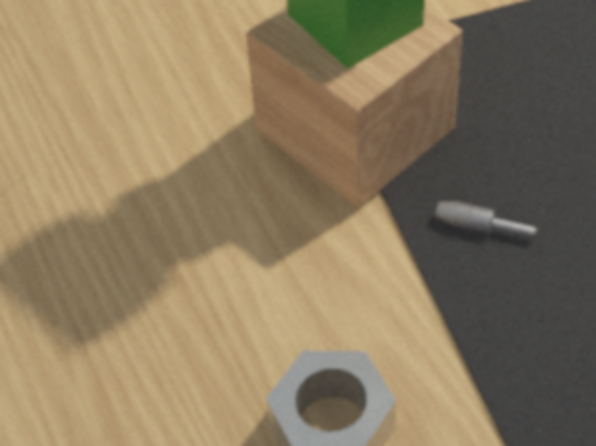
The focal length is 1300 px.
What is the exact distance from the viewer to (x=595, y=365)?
475 mm

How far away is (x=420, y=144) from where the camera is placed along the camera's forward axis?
53.1cm

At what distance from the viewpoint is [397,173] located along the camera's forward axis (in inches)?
20.90

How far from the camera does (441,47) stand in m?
0.495

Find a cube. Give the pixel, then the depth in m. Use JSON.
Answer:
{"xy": [356, 103], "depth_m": 0.478}

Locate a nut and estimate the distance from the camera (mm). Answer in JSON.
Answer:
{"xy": [321, 384], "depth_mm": 468}

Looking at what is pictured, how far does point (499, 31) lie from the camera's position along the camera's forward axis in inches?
22.83

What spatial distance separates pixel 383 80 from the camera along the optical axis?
48.5 centimetres

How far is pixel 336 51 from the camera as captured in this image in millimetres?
488

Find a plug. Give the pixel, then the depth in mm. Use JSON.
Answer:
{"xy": [478, 220], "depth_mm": 507}

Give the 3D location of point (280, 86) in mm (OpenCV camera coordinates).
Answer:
(-7, -53, 509)

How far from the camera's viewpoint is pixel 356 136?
0.488 meters

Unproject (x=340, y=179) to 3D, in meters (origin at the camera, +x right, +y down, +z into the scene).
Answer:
(0.017, -0.017, 0.519)
